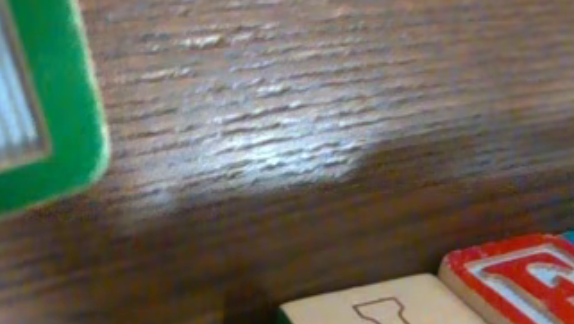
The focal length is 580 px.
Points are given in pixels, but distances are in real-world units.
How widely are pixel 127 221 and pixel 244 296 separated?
0.080 feet

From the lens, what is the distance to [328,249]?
3.66 inches

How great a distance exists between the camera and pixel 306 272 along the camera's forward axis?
93 millimetres

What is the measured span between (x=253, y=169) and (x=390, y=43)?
0.026 metres

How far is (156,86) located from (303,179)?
0.027 metres

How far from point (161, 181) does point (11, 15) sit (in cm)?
4.5

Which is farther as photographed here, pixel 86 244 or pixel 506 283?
pixel 506 283

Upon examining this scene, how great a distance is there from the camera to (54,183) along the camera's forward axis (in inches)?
1.40

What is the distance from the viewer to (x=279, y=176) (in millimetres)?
82

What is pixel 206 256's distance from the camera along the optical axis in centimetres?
8.3

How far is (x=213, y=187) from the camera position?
0.256 ft

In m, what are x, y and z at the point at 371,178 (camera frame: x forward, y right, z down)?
(0.091, 0.013, 0.003)

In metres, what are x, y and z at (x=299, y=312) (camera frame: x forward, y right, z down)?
(0.092, 0.002, 0.024)

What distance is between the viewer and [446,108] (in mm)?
91

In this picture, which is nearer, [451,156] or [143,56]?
[143,56]

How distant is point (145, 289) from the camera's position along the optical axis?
0.263ft

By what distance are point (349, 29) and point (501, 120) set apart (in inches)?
1.42

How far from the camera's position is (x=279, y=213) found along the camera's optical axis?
0.085m

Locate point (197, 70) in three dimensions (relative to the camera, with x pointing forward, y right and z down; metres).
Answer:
(0.070, -0.011, -0.011)
